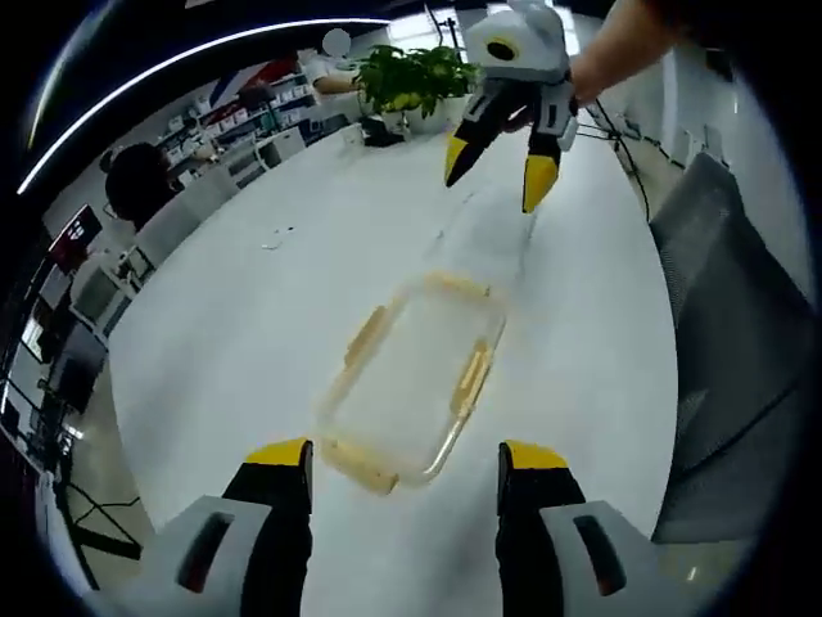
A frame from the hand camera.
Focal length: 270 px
breadth of the container near <392, 417> = 108 millimetres.
